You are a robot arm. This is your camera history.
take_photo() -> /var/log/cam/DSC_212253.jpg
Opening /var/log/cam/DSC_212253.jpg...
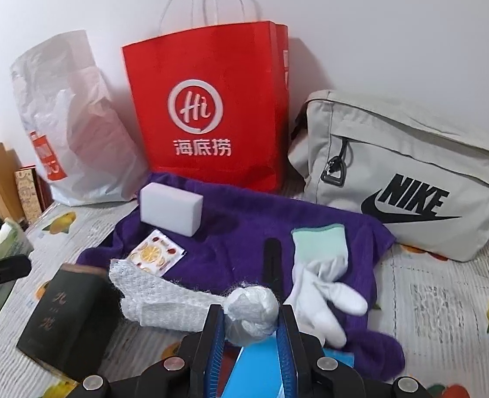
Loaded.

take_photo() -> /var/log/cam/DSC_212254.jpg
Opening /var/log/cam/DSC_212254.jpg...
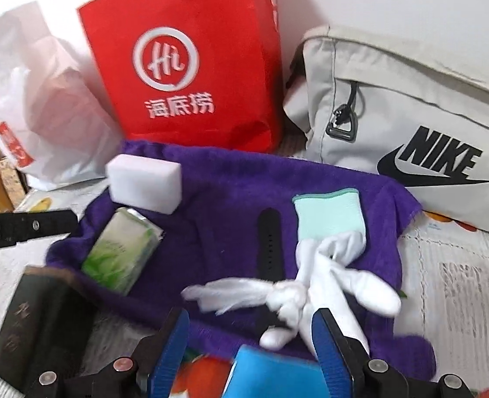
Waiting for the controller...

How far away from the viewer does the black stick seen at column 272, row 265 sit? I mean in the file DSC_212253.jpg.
12.4 inches
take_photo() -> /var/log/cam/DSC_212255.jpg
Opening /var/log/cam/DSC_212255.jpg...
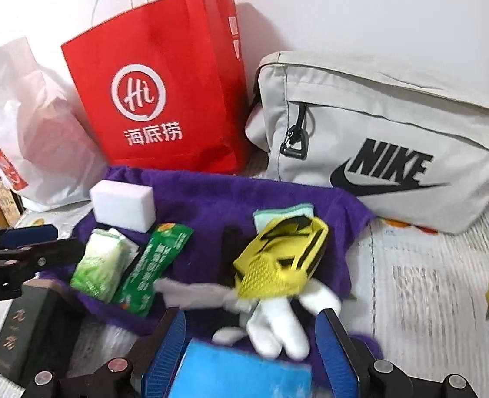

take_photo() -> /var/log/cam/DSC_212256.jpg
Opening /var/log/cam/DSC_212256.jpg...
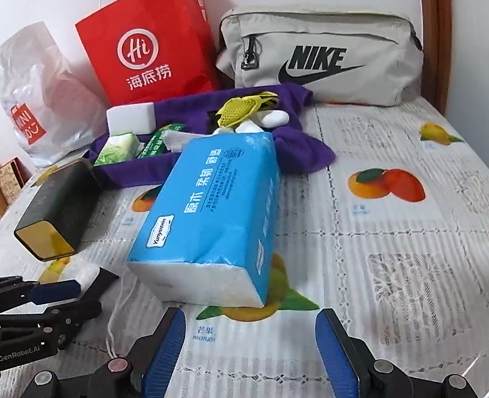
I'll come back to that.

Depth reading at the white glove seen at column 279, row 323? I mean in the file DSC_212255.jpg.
7.2 inches
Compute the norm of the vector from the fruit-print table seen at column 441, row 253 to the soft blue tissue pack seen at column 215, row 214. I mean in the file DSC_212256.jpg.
7.4 inches
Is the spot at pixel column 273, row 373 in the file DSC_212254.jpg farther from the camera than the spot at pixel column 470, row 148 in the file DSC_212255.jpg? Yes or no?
no
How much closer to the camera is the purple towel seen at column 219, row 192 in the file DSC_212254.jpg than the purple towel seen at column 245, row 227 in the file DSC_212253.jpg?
2.3 inches
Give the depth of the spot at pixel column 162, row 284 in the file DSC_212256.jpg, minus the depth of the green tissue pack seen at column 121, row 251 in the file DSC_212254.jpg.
-2.2 inches
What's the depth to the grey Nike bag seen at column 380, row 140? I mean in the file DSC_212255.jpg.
10.1 inches
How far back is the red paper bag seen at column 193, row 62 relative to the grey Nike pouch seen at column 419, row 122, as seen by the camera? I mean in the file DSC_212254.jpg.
2.3 inches
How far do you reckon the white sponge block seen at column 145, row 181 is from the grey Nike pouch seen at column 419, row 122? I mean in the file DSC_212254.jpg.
11.3 inches
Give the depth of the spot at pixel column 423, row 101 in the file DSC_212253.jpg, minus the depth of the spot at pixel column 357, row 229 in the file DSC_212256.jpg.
6.2 inches
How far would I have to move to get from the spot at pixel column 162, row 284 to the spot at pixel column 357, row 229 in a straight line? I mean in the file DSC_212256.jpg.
6.5 inches
